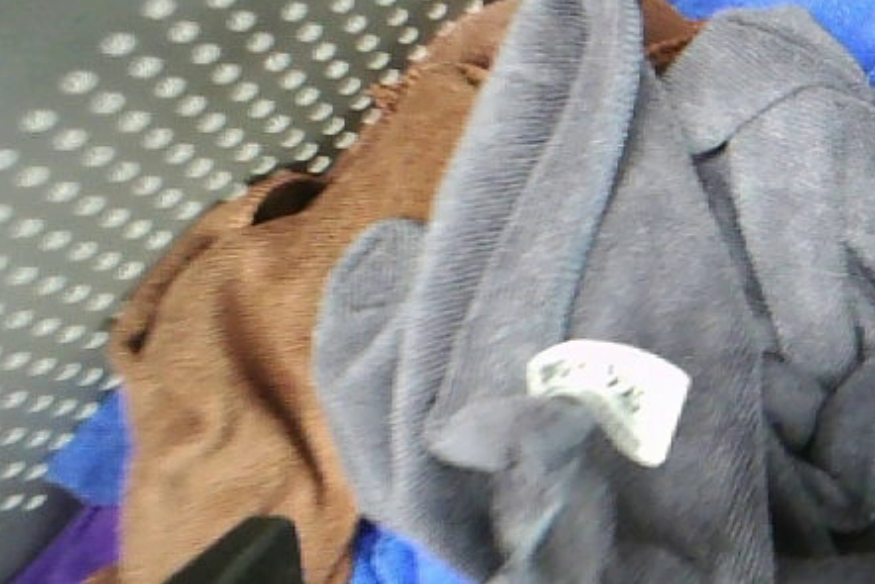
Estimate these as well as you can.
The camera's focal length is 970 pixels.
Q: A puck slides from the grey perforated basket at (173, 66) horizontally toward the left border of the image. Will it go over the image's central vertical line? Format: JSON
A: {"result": "no"}
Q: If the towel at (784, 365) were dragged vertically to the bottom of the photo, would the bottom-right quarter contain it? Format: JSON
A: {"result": "yes"}
